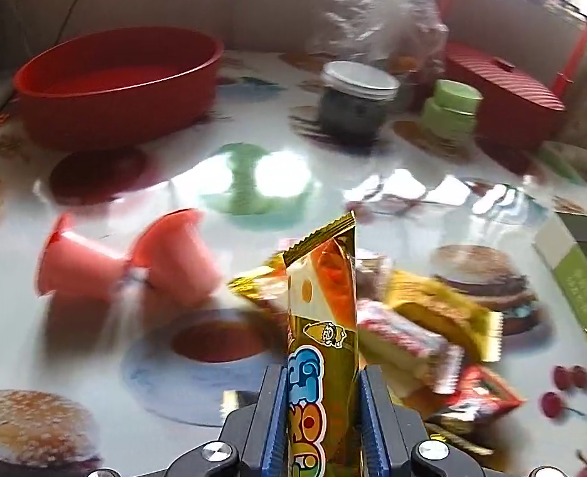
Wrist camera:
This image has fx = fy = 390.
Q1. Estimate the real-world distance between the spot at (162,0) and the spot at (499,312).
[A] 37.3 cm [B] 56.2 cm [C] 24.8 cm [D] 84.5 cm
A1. B

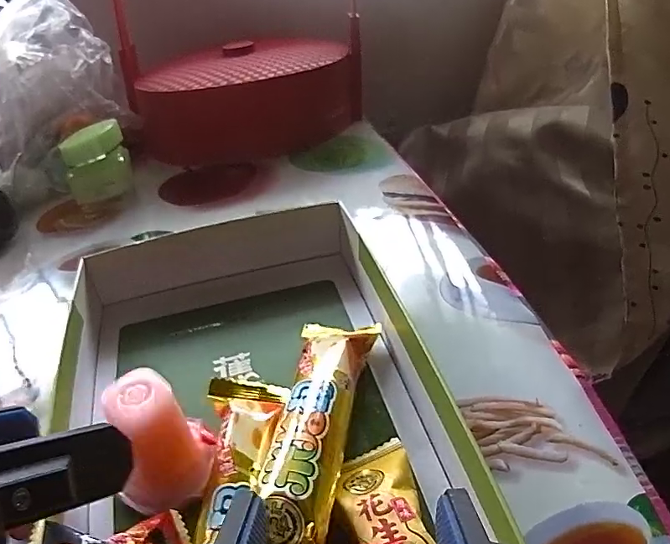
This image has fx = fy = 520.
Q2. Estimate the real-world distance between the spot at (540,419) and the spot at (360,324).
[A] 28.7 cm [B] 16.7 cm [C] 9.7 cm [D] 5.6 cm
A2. C

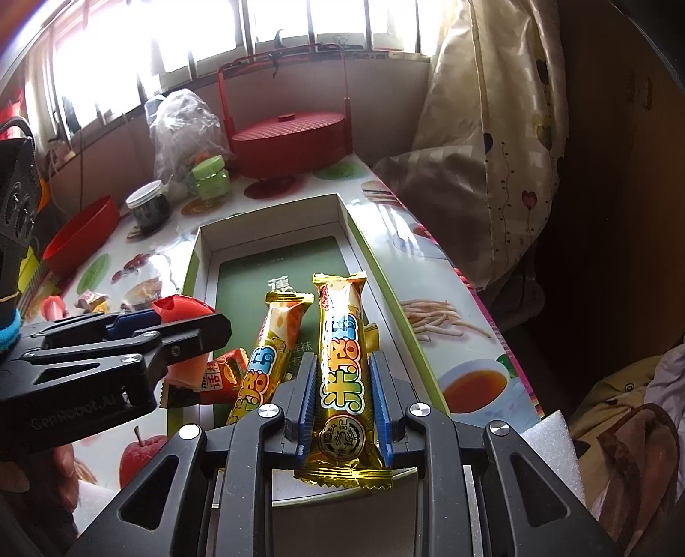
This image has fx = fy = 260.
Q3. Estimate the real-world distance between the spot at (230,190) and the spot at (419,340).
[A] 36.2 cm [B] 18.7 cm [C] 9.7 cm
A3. A

